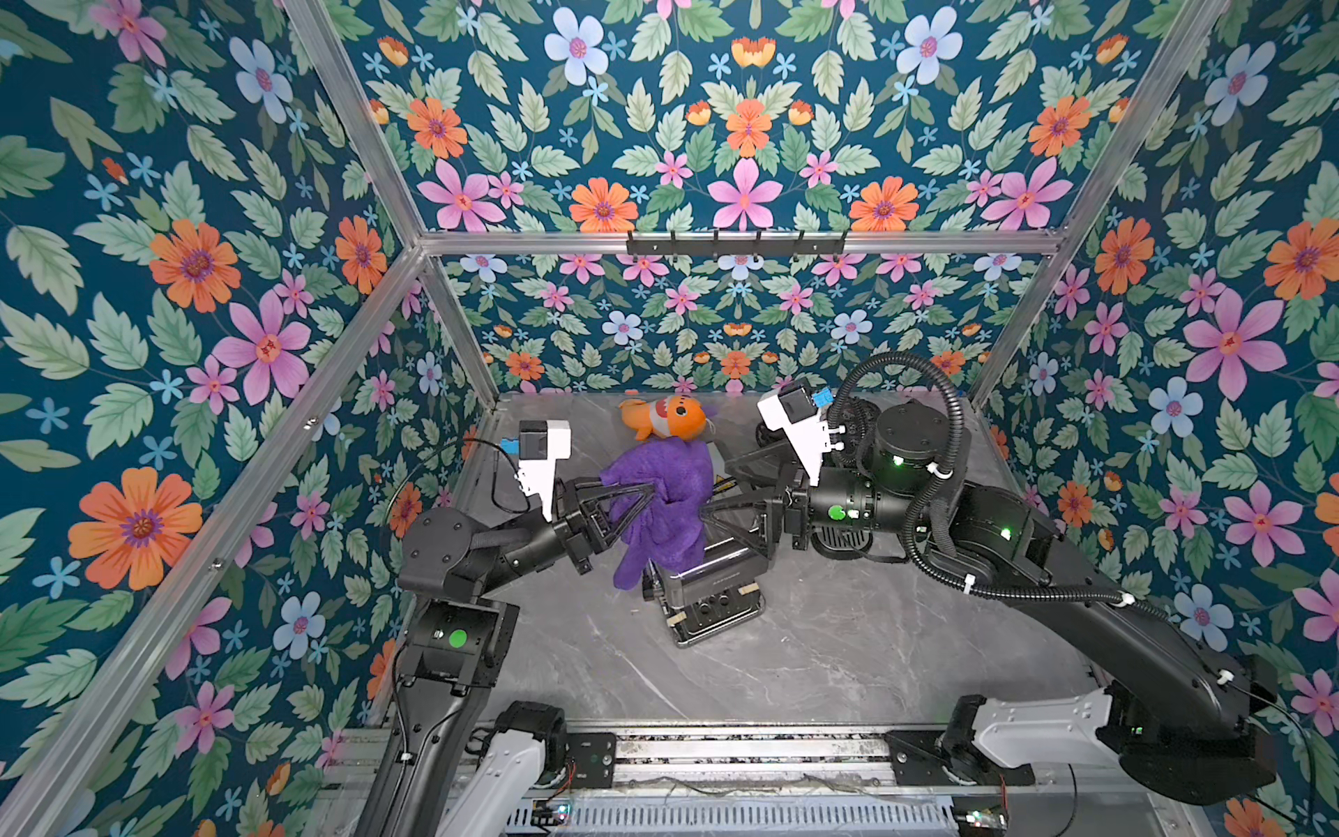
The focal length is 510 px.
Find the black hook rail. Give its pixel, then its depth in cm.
(801, 246), 93.3 cm
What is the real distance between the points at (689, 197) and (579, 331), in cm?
38.7
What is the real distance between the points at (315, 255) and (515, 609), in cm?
62.4
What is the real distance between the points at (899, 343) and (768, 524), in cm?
86.5
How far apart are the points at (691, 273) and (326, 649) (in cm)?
87.7
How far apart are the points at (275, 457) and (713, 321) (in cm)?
77.6
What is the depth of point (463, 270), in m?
1.007
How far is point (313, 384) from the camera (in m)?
0.703
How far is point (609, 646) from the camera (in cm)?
86.4
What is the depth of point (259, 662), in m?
0.644
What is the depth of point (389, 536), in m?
0.909
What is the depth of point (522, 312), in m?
1.088
